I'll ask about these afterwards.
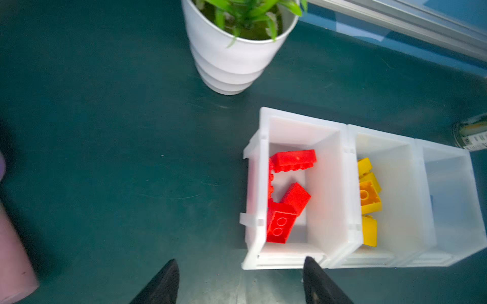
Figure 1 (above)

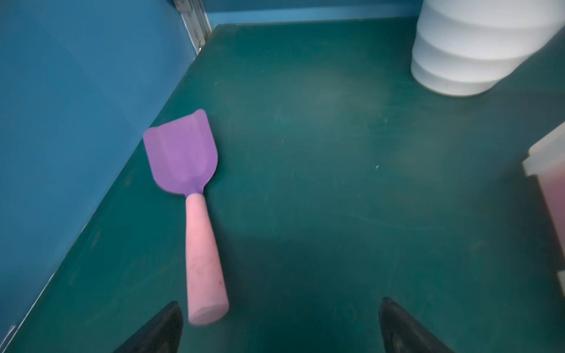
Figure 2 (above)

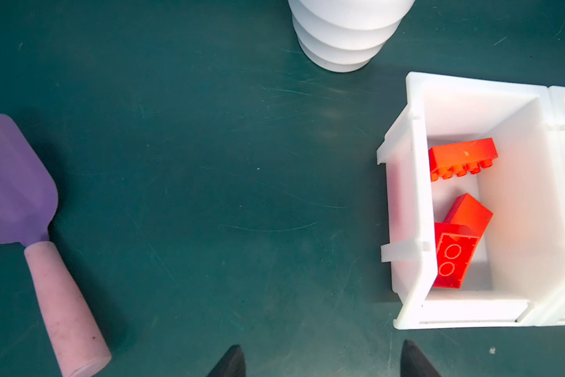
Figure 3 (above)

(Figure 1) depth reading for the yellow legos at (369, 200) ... 9.3 inches
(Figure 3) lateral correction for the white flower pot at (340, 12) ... Right
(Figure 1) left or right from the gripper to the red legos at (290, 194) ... Right
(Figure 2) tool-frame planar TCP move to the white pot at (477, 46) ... Right by 7.0 inches; up by 4.6 inches
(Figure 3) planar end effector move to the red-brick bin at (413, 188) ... Right by 2.6 inches; up by 0.5 inches
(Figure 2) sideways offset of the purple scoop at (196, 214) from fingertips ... Left by 2.7 inches
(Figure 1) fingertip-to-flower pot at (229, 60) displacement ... Left by 0.4 inches; up by 4.0 inches; forward by 6.4 inches
